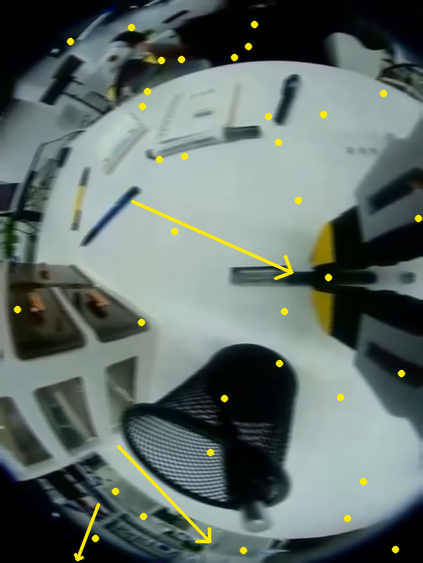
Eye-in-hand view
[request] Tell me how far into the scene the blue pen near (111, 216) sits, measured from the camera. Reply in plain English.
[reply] From where the picture was taken, the blue pen near (111, 216) is about 20.0 centimeters away.
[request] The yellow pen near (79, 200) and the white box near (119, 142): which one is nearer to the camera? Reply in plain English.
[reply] Checking the yellow pen near (79, 200) against the white box near (119, 142), the one with less depth is the white box.
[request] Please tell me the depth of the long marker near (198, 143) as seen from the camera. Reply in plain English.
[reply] In camera coordinates, the long marker near (198, 143) has a depth of 14.7 centimeters.
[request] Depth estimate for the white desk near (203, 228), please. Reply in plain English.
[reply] The picture puts the white desk near (203, 228) at a depth of 15.1 centimeters.
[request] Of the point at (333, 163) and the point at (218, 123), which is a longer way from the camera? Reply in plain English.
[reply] Of the point at (333, 163) and the point at (218, 123), the camera is farther from the point at (218, 123).
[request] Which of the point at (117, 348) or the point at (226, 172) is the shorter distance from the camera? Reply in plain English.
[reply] Of the point at (117, 348) and the point at (226, 172), nearest the camera position is the point at (117, 348).
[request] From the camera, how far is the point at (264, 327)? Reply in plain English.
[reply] The point at (264, 327) has a depth from the camera of 13.2 centimeters.
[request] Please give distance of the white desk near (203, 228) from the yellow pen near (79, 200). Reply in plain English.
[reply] The actual distance between the white desk near (203, 228) and the yellow pen near (79, 200) is close to 29.6 centimeters.
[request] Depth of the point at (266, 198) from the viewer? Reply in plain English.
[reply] The camera is separated from the point at (266, 198) by 13.1 centimeters.
